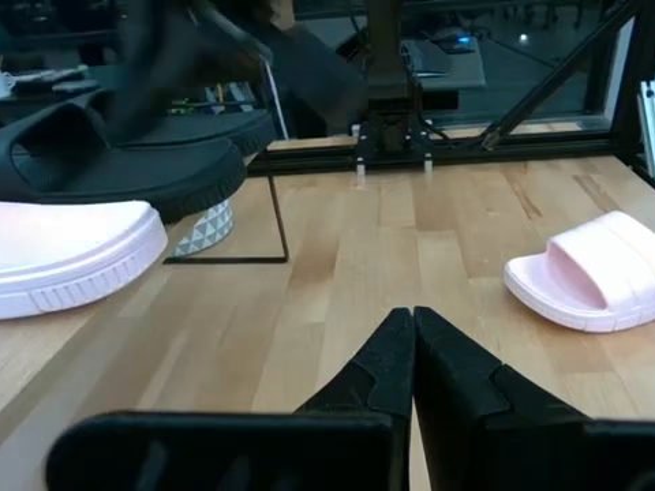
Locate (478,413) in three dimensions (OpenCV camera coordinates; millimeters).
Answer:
(20, 22, 57)

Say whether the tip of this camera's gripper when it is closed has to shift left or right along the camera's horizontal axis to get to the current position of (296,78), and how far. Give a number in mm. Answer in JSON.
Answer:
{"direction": "left", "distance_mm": 36}

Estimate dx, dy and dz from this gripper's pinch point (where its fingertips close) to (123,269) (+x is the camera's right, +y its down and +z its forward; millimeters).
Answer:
(-124, -8, 127)

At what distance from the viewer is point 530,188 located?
23.40 inches

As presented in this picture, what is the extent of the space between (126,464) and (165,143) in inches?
14.10

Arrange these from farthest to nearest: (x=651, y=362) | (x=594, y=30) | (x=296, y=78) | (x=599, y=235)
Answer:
1. (x=594, y=30)
2. (x=599, y=235)
3. (x=651, y=362)
4. (x=296, y=78)

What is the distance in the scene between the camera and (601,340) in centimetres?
34.8

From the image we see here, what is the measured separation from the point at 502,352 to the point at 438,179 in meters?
0.36

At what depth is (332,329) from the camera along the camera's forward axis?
409 mm

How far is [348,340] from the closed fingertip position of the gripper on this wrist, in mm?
292

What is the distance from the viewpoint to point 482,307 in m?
0.40

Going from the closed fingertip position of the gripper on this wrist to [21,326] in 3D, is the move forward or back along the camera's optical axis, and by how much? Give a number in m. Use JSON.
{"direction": "forward", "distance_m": 0.117}

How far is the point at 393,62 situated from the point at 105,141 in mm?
399

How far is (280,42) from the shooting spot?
21.4 cm

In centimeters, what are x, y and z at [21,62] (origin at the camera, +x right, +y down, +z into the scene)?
(-142.1, -85.7, 221.0)

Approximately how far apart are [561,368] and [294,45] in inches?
11.82

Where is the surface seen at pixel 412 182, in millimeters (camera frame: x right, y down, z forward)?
(130, -96, 662)

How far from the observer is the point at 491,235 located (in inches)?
19.96

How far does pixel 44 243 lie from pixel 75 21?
3373 millimetres

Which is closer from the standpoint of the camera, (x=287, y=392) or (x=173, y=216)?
(x=173, y=216)

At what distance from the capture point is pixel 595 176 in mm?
603

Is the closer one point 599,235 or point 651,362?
point 651,362

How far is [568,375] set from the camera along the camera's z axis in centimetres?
32.2

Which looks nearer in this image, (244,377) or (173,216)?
(173,216)

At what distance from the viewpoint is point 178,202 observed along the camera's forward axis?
0.29m

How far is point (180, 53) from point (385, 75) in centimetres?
43.4

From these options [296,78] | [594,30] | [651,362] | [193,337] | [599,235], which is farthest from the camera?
[594,30]
